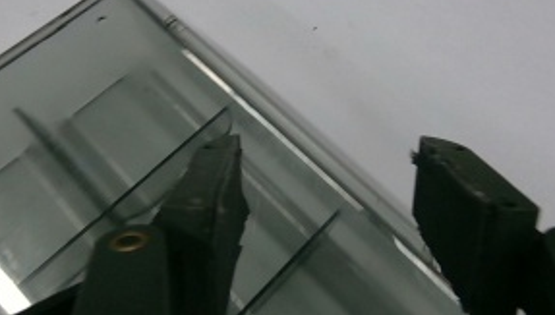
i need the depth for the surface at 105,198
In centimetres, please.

The surface at 105,198 is at a depth of 17.8 centimetres.

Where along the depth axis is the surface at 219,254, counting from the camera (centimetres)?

From the lens, the surface at 219,254 is about 7.3 centimetres away.

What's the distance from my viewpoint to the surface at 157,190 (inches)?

The z-distance from the camera to the surface at 157,190 is 7.0 inches.

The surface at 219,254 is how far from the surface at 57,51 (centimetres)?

Measured point to point, the surface at 57,51 and the surface at 219,254 are 17.9 centimetres apart.

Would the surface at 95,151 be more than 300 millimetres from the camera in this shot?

No

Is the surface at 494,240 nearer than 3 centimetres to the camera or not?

No

